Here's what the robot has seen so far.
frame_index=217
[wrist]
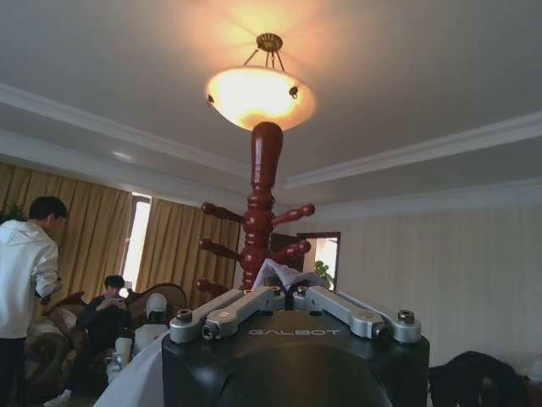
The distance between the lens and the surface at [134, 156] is 3.53 metres.
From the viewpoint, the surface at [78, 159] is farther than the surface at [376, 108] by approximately 1.26 metres.
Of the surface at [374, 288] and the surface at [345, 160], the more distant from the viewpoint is the surface at [374, 288].
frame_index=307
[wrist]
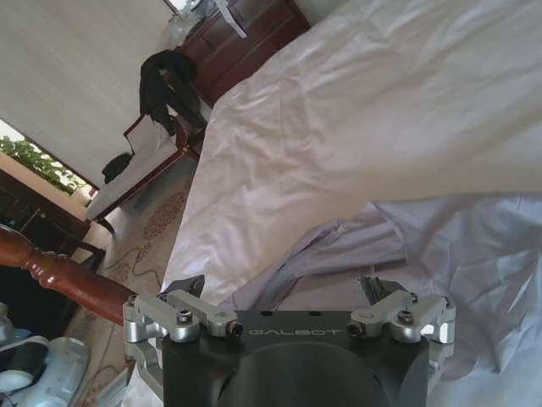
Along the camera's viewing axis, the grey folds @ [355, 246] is 0.47 metres out.
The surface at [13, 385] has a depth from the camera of 1.89 metres.
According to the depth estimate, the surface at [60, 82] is 3.56 metres from the camera.
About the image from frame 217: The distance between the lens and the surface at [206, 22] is 1.66 metres.
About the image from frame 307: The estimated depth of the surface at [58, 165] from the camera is 5.36 metres.
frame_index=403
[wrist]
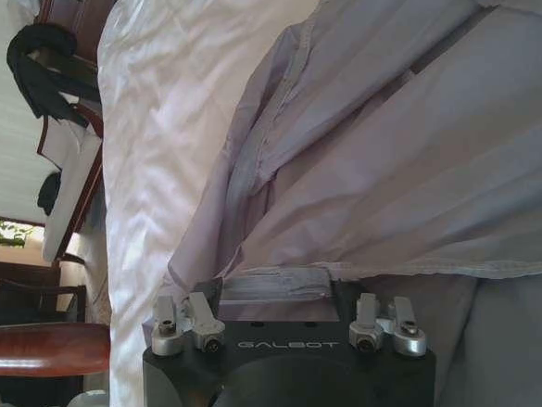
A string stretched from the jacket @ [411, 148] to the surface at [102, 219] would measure 3.62 metres.
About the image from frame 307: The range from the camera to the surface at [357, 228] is 0.48 metres.
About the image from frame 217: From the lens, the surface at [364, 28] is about 1.59 metres away.
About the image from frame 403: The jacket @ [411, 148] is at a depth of 0.19 metres.
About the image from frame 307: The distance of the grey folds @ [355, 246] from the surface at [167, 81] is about 2.77 metres.
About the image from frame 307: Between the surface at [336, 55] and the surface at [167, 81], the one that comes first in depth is the surface at [336, 55].
